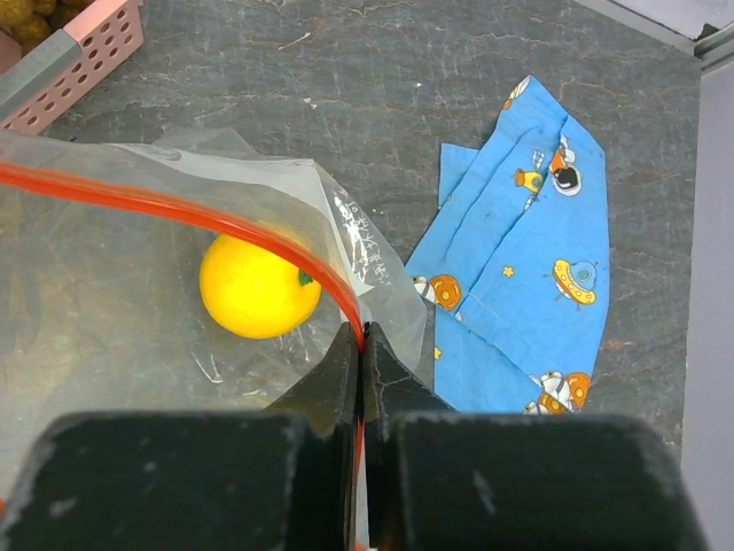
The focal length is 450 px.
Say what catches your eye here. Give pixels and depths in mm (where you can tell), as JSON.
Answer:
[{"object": "zipper", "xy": [229, 224]}, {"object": "zip-top bag", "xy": [103, 333], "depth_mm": 322}, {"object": "round yellow-orange fruit", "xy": [258, 285]}]

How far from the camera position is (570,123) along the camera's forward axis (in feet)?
1.533

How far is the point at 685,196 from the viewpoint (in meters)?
0.526

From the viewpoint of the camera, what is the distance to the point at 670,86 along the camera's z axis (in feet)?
1.748

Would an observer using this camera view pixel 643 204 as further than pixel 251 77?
Yes

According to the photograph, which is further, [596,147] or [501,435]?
[596,147]

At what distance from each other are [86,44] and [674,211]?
0.594m

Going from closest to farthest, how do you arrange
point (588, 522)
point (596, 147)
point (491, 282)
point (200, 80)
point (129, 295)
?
1. point (588, 522)
2. point (129, 295)
3. point (200, 80)
4. point (491, 282)
5. point (596, 147)

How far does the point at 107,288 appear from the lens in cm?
32.5

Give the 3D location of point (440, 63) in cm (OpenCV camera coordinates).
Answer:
(7.2, -20.6, 43.2)

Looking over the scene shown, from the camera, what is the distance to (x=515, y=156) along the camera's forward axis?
0.432 metres

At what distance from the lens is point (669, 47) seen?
53.7cm

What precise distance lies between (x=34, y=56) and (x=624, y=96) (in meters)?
0.552

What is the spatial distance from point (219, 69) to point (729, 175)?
0.579 meters

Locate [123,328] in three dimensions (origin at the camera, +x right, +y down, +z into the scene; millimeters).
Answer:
(-179, 38, 326)

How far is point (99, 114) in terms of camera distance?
33.2 cm

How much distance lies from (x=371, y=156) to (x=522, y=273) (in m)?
0.183

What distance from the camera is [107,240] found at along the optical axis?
0.328 m
